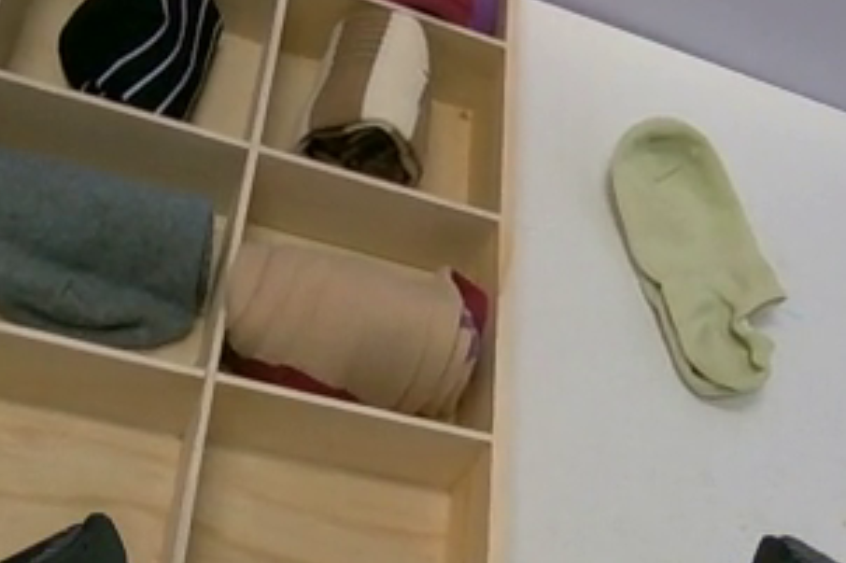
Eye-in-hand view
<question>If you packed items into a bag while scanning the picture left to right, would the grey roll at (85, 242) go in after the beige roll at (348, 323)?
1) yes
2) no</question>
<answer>2</answer>
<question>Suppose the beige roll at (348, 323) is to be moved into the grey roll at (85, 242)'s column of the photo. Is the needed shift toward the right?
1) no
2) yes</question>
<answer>1</answer>
